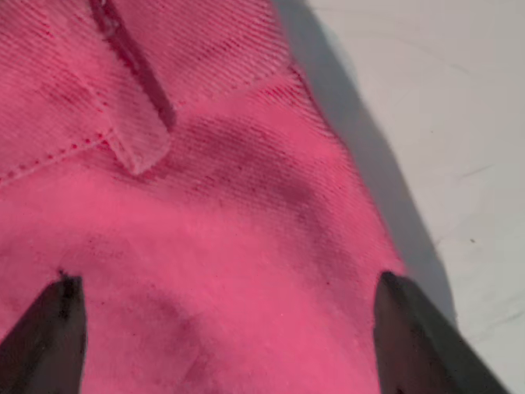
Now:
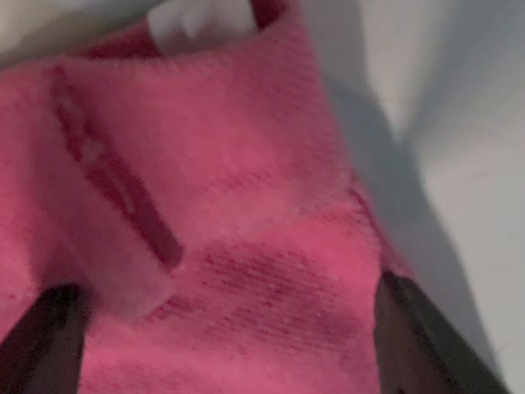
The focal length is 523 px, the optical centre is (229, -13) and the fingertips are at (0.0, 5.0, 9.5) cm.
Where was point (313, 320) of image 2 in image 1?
[274, 183]
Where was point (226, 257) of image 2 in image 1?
[205, 129]
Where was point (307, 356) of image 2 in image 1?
[271, 211]
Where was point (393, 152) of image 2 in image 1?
[329, 54]
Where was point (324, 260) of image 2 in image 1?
[279, 136]
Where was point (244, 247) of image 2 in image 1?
[219, 122]
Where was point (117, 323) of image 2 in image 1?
[127, 176]
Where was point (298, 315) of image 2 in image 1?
[262, 178]
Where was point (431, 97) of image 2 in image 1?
[354, 9]
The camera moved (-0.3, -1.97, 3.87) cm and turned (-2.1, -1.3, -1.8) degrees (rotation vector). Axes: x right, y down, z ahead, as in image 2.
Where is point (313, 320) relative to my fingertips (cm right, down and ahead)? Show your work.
Match in image 1: (274, 183)
Lens distortion: small
With the camera's turn undone = (274, 183) rotated by (2.1, 1.3, 1.8) degrees = (279, 163)
Parallax in y = 163 − 320 = -157 px
Pixels from centre = 163 − (-13) = 176 px
Depth = (focal length × move down − pixels from centre × move ahead) ÷ parallax = (523 × (-1.97) − 176 × 3.87) ÷ (-157) = (-1030.31 − 681.12) ÷ (-157) = -1711.43 ÷ (-157) = 10.9 cm
Right of the camera ≈ 1.8 cm
Down from the camera ≈ 6.5 cm
From the fingertips = (right, down, depth) − fingertips = (1.8, 6.5, 10.9) − (0.0, 5.0, 9.5) = (1.8, 1.5, 1.4) cm
Would closing now pinch that exact spot? no
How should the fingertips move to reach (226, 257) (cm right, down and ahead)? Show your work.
Match in image 1: (205, 129)
Lens distortion: small
With the camera's turn undone = (205, 129) rotated by (2.1, 1.3, 1.8) degrees = (213, 108)
Parallax in y = 108 − 257 = -149 px
Pixels from centre = 108 − (-13) = 121 px
Depth = (focal length × move down − pixels from centre × move ahead) ÷ parallax = (523 × (-1.97) − 121 × 3.87) ÷ (-149) = (-1030.31 − 468.27) ÷ (-149) = -1498.58 ÷ (-149) = 10.1 cm
Right of the camera ≈ -0.1 cm
Down from the camera ≈ 4.8 cm
From the fingertips = (right, down, depth) − fingertips = (-0.1, 4.8, 10.1) − (0.0, 5.0, 9.5) = (-0.1, -0.2, 0.6) cm
Would closing now pinch that exact spot? maybe
